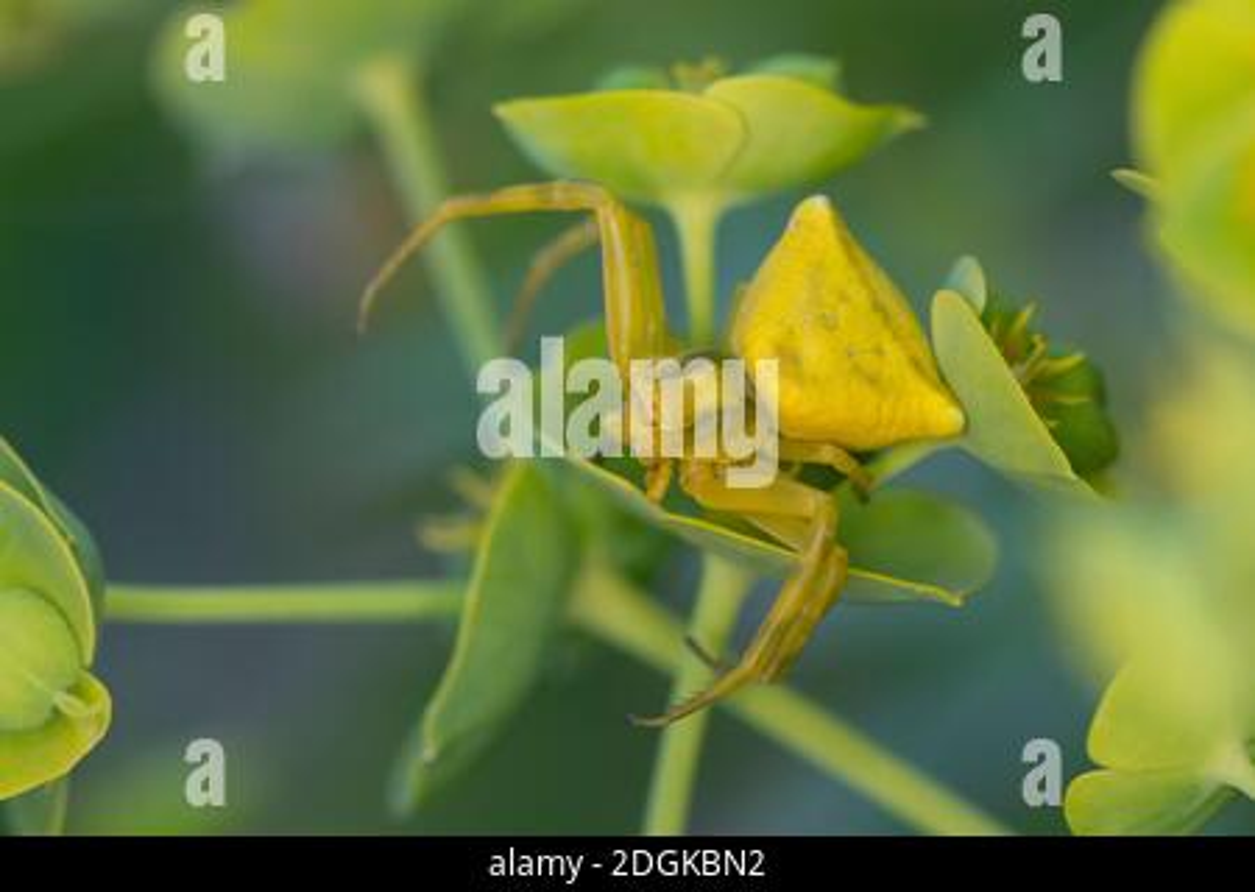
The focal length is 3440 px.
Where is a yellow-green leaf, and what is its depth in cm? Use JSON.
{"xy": [495, 634], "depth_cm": 9.7}
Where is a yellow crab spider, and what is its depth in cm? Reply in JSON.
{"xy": [815, 360], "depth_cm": 8.6}
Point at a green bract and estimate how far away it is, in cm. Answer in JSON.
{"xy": [704, 135], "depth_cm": 9.5}
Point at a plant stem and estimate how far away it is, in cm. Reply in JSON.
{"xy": [782, 717], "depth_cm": 10.0}
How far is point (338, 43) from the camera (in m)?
0.115
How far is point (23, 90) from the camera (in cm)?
13.0
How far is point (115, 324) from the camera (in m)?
0.130
